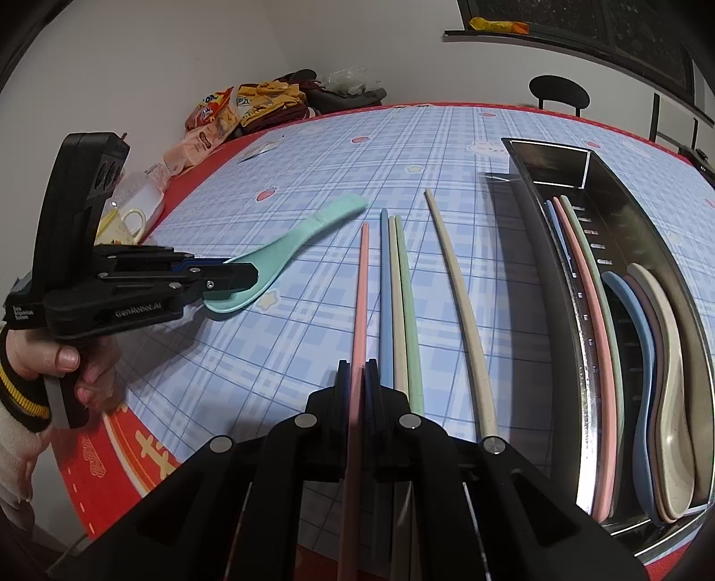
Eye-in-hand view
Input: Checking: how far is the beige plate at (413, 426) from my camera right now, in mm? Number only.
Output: No beige plate visible
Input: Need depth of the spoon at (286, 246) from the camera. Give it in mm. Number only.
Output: 195
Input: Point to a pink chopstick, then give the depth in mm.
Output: (361, 304), 159mm
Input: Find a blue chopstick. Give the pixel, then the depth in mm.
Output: (385, 286), 163mm
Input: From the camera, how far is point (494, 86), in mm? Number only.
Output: 794
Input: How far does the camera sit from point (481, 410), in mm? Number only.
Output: 103
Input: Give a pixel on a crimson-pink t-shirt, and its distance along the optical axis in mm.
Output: Can't see any crimson-pink t-shirt
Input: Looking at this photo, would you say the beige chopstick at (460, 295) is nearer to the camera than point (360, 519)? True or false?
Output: False
